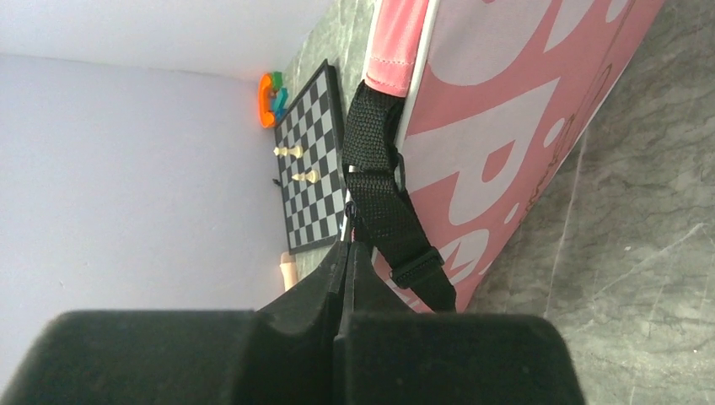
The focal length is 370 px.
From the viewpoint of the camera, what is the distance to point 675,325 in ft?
0.81

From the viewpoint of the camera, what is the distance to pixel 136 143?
30.93 inches

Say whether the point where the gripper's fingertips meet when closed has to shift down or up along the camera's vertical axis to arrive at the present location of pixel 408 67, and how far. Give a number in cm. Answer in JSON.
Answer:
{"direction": "up", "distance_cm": 6.3}

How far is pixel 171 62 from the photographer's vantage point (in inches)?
31.84

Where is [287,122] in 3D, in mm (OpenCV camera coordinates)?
(-170, -174, 817)

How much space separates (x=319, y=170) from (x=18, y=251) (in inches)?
22.46

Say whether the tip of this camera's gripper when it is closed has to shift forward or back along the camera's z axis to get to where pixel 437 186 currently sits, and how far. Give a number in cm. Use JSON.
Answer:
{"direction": "forward", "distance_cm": 2.0}

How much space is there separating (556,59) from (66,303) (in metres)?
0.87

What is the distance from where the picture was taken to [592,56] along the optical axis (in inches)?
7.33

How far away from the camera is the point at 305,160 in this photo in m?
0.74

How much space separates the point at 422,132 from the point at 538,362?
116 millimetres

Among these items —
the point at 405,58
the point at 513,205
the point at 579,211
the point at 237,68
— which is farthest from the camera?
the point at 237,68

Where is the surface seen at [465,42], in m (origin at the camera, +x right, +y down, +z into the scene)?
(0.035, -0.054, 0.125)

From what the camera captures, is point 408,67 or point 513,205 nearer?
point 408,67

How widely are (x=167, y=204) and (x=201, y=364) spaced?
34.45 inches

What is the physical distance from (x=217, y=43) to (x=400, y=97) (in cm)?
76.2

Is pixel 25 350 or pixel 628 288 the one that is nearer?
pixel 628 288

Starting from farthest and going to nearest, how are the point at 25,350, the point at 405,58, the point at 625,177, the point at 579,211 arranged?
the point at 25,350 > the point at 579,211 > the point at 625,177 > the point at 405,58

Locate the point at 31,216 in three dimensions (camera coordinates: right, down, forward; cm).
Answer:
(-62.4, 2.9, 67.9)

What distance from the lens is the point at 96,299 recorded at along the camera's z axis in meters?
0.71

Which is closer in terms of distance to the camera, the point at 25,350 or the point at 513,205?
the point at 513,205

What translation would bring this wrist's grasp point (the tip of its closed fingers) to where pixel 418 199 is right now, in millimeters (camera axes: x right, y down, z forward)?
(30, -19, 17)

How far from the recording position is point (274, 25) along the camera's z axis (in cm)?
71.5

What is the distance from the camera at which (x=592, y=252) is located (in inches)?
11.43

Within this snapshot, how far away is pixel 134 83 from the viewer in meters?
0.80

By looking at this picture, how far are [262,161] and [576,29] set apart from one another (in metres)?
0.84

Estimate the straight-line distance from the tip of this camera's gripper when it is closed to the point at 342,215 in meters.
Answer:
0.46
